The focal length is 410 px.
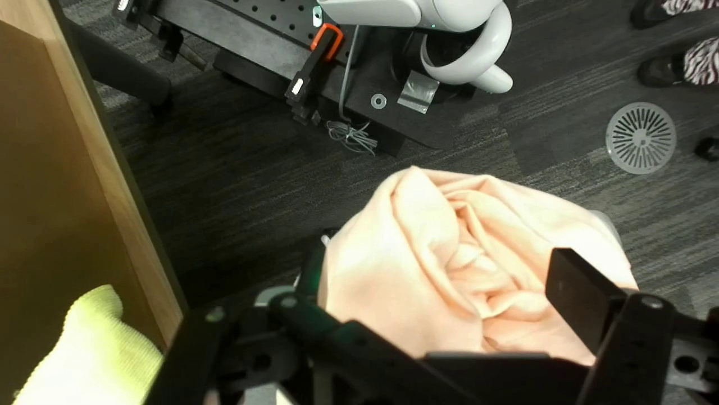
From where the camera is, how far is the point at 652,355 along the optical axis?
0.285 ft

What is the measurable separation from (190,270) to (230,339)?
134.7cm

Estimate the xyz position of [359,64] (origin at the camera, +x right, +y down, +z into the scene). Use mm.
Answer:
(-2, -177, 522)

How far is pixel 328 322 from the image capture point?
0.10 meters

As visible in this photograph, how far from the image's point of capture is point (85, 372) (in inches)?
8.68

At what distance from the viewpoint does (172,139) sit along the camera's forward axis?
131.5cm

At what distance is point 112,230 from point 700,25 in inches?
70.22

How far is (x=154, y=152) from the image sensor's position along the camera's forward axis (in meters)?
1.31

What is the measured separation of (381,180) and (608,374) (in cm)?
126.5

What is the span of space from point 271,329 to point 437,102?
1.529 feet

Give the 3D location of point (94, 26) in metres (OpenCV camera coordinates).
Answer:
(-0.838, -0.559, 1.297)

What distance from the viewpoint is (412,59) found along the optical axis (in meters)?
0.52

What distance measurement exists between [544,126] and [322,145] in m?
0.73

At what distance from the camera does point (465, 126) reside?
1.35 metres

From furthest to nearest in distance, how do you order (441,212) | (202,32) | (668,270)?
(668,270) → (202,32) → (441,212)

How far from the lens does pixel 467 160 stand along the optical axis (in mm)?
1355

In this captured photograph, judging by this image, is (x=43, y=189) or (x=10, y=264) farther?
(x=43, y=189)

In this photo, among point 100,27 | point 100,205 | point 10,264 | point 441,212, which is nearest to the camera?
point 441,212

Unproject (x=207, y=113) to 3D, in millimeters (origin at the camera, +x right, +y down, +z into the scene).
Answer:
(-491, -291, 1316)

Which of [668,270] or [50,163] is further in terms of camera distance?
[668,270]

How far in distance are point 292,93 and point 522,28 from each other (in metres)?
1.14

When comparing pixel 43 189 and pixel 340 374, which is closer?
pixel 340 374

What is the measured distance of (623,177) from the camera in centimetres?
137.5
